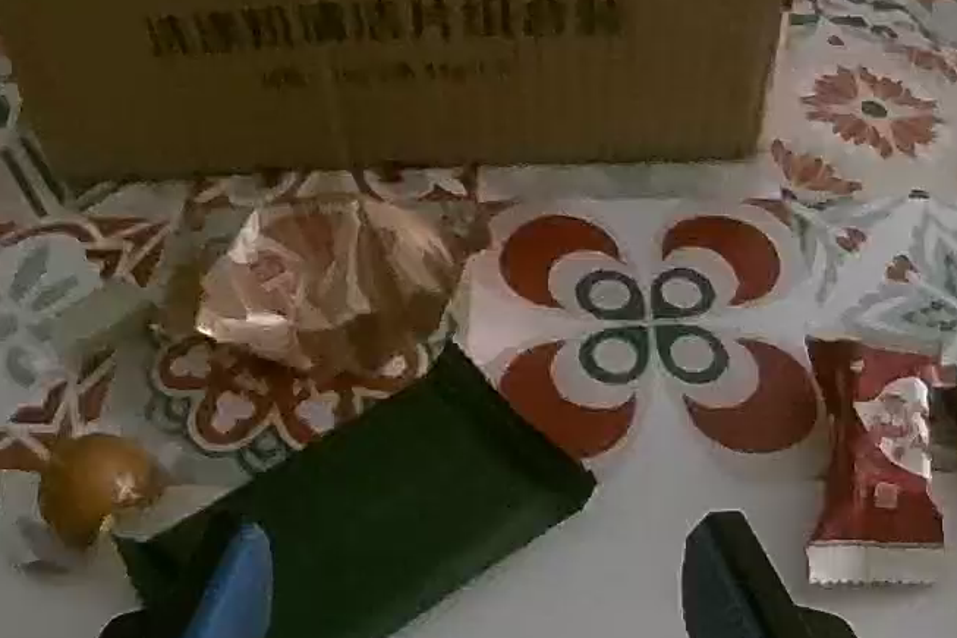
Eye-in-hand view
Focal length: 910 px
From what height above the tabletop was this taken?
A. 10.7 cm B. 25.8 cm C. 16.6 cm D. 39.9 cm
C.

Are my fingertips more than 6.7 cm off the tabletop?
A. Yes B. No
B.

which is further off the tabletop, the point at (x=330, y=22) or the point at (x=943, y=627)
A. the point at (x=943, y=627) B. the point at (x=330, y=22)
B.

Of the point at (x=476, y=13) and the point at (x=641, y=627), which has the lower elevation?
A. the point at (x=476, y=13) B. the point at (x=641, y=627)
B.

